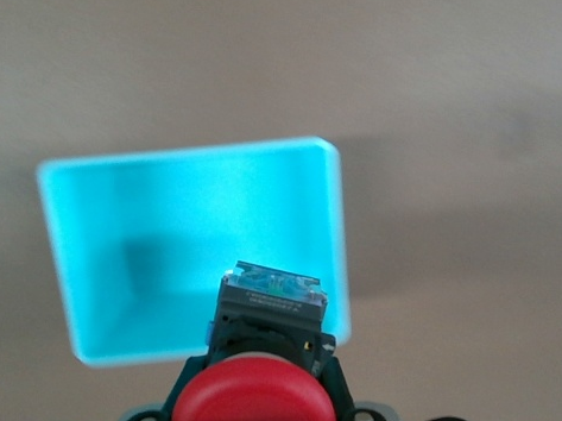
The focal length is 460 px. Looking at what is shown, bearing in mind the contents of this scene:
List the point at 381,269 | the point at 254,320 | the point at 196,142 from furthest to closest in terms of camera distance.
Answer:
the point at 381,269, the point at 196,142, the point at 254,320

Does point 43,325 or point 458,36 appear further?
point 43,325

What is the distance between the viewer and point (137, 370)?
0.322 m

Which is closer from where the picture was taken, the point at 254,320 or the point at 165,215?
the point at 254,320

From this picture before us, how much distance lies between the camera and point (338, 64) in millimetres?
281

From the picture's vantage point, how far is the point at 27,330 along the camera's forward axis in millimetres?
314

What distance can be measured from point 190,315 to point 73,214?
3.66 inches

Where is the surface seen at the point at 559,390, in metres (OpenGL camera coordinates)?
(0.205, -0.133, -0.332)

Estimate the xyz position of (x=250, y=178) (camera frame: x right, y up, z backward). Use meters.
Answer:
(-0.020, 0.020, -0.296)

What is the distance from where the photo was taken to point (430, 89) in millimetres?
285

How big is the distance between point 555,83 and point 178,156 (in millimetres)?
242

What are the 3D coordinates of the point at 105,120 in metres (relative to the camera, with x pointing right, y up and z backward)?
(-0.108, 0.055, -0.286)

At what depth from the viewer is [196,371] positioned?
0.147 metres

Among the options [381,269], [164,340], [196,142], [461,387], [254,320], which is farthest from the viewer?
[461,387]

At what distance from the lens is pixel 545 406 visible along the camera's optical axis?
33.5 cm

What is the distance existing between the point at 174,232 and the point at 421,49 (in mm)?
194

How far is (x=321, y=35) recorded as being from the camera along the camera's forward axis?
0.277m

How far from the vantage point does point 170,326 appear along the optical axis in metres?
0.278

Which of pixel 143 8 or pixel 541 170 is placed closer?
pixel 143 8

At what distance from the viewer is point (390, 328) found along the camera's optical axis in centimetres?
31.9

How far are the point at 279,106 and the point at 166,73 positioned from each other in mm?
71

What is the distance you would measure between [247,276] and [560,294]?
0.853ft

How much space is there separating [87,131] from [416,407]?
0.295m
